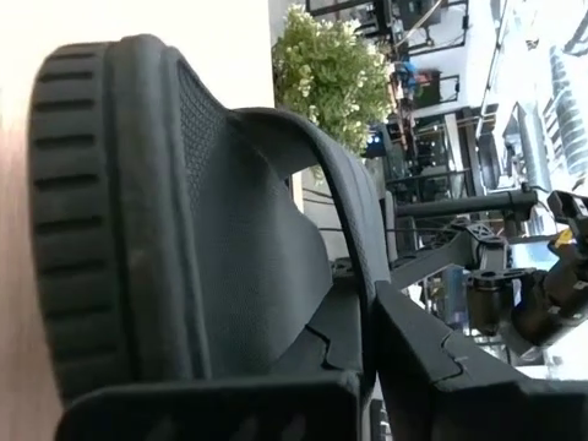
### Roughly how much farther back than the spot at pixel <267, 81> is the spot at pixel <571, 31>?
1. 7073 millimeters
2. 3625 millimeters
2

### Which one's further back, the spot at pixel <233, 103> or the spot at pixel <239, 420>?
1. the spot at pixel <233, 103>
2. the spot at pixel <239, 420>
1

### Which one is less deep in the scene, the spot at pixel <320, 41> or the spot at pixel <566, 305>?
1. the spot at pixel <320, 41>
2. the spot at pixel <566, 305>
2

